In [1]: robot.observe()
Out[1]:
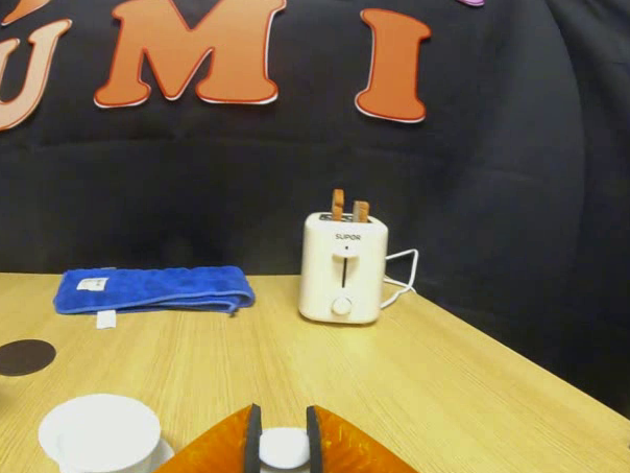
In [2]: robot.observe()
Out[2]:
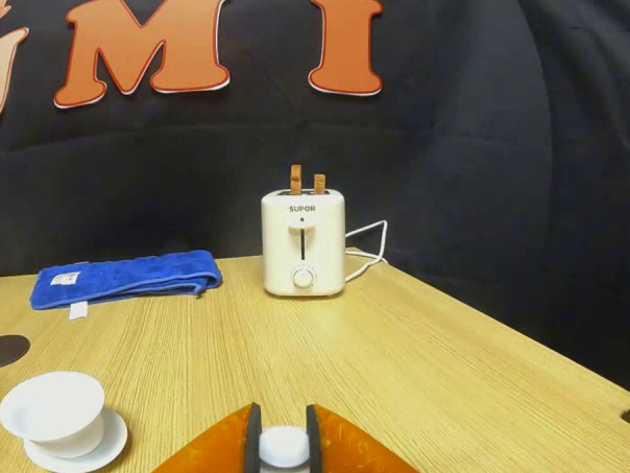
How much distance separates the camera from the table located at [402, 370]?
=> About 0.314 metres.
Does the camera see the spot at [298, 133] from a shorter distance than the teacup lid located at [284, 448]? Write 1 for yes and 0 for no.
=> 0
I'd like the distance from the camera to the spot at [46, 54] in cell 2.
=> The depth is 0.461 metres.
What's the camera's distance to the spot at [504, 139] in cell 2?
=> Maybe 0.804 metres.
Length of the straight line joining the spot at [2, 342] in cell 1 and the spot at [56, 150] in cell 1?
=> Roughly 0.482 metres in a straight line.
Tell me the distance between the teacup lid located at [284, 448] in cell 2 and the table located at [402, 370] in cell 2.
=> 0.250 metres or so.
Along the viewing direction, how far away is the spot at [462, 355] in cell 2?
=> I'd say 0.336 metres.
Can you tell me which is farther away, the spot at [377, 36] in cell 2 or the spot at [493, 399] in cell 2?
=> The spot at [377, 36] in cell 2, I'd say.
